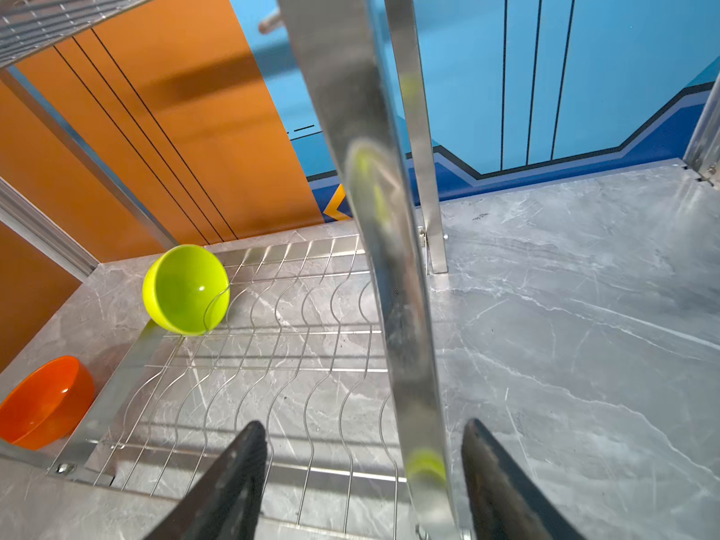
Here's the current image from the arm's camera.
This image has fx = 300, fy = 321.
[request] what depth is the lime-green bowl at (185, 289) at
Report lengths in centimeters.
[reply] about 42.1 cm
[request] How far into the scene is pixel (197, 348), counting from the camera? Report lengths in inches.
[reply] about 17.7 in
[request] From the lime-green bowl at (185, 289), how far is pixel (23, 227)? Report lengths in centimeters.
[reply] about 53.4 cm
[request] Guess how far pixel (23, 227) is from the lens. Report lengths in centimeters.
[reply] about 64.7 cm
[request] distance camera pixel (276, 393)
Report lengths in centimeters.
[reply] about 36.5 cm
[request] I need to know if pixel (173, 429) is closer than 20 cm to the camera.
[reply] no
